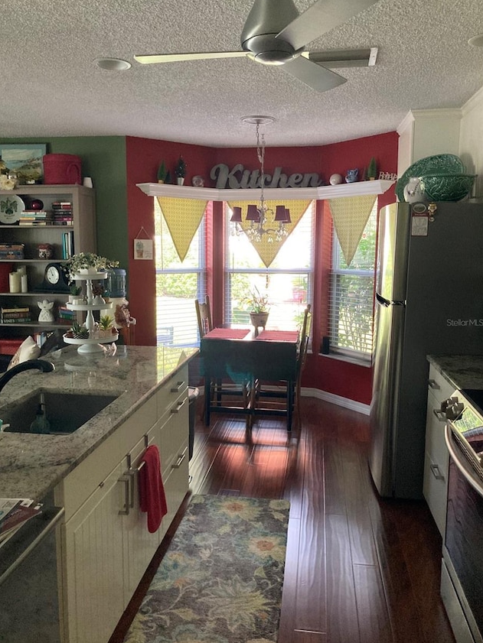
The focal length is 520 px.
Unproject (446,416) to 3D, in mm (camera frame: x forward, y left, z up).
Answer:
(2292, -905, -419)

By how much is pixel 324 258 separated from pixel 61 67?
308cm

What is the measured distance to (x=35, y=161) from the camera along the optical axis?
483 centimetres

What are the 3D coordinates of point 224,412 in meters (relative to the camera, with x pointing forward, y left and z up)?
(4.55, 0.15, -0.80)

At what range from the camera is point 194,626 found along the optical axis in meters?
2.14

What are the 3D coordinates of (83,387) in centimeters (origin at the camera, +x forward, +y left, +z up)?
(228, 69, -29)

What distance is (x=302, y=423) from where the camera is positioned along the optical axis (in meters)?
4.68

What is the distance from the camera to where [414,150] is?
12.5 ft

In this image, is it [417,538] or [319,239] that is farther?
[319,239]

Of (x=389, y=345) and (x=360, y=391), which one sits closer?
(x=389, y=345)

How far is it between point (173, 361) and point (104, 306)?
48cm

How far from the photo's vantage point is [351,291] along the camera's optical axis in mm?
5100

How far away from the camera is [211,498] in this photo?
323cm

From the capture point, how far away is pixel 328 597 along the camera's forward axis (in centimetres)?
233

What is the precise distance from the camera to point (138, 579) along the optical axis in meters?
2.28

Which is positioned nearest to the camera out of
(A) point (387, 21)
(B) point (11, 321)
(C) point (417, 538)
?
(A) point (387, 21)

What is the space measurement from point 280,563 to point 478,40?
2709mm

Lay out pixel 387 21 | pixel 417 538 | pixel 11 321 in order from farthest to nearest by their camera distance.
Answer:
pixel 11 321, pixel 417 538, pixel 387 21

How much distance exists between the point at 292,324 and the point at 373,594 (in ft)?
10.7

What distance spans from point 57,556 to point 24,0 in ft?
6.96

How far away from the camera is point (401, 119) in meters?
4.09

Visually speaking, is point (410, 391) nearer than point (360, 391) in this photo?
Yes

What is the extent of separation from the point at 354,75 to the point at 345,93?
37 cm
